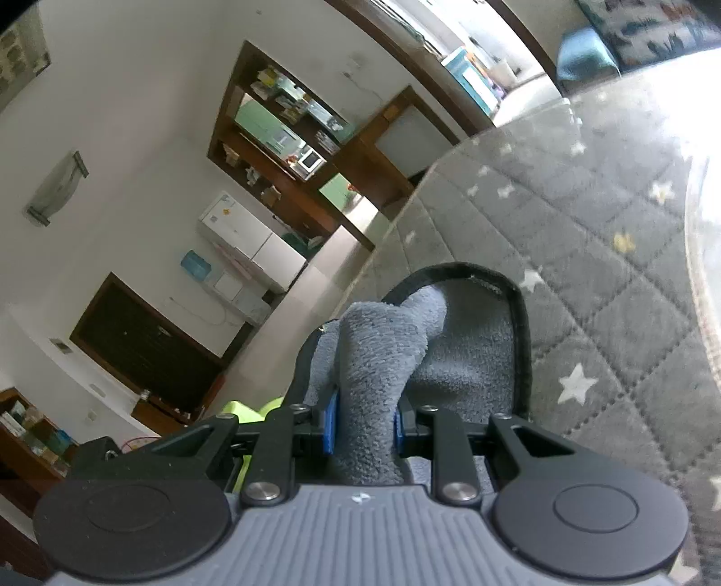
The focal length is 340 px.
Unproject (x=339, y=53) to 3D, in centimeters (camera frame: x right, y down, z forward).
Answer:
(-15.7, -182.3, 182.1)

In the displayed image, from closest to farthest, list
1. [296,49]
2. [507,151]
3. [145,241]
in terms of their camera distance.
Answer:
[507,151] < [296,49] < [145,241]

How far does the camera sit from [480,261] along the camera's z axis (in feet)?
0.903

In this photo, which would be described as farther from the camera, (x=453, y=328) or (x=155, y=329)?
(x=155, y=329)

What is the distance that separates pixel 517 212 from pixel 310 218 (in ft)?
11.944

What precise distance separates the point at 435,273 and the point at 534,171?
0.224 m

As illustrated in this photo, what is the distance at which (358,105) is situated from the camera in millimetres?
2198

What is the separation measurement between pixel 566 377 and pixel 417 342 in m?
0.090

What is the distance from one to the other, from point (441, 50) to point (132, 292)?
14.580ft

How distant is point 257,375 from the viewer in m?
2.877

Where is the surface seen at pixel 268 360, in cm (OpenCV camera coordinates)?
(-84.4, 41.7, 291.5)

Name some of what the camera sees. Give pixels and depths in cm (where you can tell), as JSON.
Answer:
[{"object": "bottle", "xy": [253, 410]}, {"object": "grey terry cloth", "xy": [383, 360], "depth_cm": 11.6}]

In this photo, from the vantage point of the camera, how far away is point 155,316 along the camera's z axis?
3320mm

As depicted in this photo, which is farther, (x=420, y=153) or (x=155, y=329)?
(x=155, y=329)

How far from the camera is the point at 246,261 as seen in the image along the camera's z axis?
3.535m

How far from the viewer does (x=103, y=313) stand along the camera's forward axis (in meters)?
2.982

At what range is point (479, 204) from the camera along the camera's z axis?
33.8 cm

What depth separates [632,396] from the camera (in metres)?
0.112
